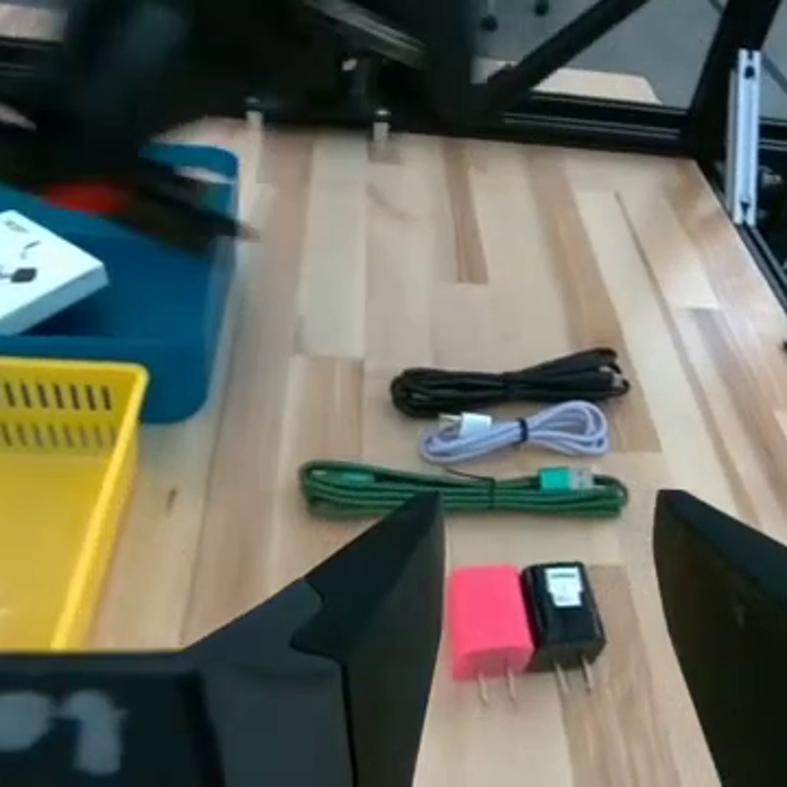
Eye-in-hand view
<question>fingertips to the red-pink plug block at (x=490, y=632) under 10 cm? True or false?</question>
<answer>False</answer>
